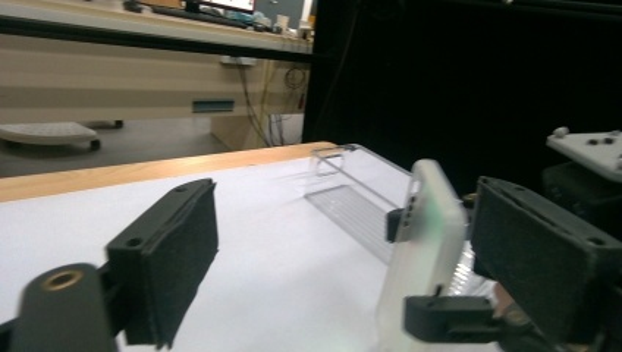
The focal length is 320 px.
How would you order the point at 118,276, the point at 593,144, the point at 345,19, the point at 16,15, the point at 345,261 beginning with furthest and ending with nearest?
1. the point at 345,19
2. the point at 16,15
3. the point at 345,261
4. the point at 593,144
5. the point at 118,276

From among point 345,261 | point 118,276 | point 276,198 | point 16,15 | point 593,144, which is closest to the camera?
point 118,276

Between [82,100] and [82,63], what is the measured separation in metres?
0.14

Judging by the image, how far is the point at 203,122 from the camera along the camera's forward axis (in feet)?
7.74

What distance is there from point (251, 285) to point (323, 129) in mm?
1331

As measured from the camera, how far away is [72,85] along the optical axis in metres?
1.18

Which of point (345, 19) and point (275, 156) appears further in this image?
point (345, 19)

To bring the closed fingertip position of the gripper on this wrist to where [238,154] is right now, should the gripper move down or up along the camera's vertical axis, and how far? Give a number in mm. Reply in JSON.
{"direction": "up", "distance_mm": 47}

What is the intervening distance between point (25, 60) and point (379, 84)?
136.1 cm

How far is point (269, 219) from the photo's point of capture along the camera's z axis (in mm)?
407

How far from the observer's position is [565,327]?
66 mm

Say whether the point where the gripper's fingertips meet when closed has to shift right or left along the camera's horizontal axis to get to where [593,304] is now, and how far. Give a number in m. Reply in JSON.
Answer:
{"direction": "right", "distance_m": 0.046}

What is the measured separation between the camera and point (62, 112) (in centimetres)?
120.6

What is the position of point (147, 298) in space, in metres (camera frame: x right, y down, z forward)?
(-0.033, 0.025, 0.063)

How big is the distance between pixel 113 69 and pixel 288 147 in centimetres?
97.2

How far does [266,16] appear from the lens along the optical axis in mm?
1900

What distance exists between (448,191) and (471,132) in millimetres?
1135

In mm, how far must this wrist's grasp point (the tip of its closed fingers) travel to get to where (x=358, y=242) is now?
299

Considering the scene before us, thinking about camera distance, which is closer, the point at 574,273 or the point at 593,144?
the point at 574,273

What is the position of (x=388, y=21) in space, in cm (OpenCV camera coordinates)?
(33.8, -68.6, 140.6)

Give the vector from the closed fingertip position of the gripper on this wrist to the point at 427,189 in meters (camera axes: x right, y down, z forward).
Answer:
(0.054, 0.000, 0.060)

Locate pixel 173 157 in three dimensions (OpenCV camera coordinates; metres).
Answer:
(-0.779, -0.103, 1.795)

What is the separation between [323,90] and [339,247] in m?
1.25

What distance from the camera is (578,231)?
0.223 feet

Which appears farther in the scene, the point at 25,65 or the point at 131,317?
the point at 25,65

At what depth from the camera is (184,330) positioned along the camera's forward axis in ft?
0.82

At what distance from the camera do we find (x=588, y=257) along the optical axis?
61mm
